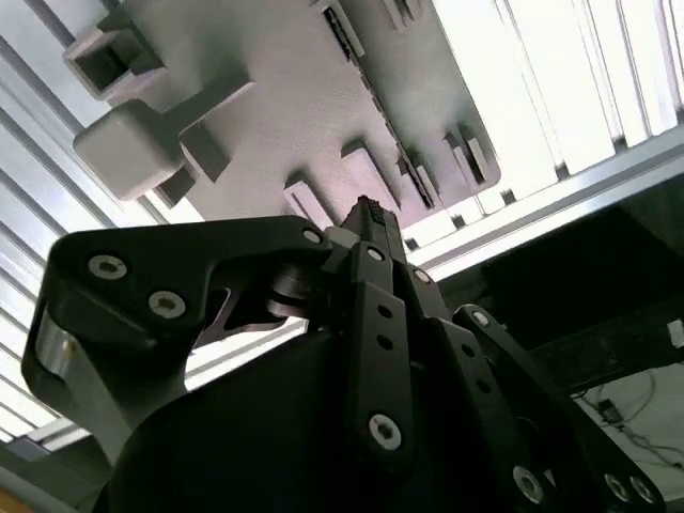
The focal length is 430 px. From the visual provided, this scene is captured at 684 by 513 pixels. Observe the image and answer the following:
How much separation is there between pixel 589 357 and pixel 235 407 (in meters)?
1.124

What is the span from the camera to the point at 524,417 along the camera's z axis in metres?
0.101

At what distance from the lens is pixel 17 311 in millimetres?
390

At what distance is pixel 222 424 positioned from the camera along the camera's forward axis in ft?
0.205

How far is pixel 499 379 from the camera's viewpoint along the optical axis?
11.0 cm

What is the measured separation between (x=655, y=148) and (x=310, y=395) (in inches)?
12.63

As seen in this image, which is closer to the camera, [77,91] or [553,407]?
[553,407]

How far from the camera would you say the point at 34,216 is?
1.095ft

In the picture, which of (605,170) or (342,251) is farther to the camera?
(605,170)

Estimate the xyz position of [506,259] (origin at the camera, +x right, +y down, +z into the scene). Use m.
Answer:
(0.503, 0.019, 1.286)

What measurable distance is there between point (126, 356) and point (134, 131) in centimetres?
10.2

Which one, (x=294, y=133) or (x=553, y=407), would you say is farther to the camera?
(x=294, y=133)

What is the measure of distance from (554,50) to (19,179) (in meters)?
0.386

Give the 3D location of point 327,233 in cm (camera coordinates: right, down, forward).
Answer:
(-0.4, -0.6, 13.5)

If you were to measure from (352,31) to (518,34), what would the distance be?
105 mm

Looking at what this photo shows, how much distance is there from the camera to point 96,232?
0.082 meters

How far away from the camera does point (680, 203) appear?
45.09 inches

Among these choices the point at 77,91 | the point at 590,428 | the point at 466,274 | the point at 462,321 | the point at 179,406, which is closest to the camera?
the point at 179,406

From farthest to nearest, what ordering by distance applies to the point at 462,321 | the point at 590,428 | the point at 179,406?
the point at 462,321 > the point at 590,428 > the point at 179,406

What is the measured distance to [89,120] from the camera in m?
0.292

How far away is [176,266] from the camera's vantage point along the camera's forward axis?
85mm

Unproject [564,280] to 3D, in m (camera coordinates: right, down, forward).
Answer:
(0.588, 0.072, 1.105)

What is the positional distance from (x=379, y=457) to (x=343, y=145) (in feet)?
0.816
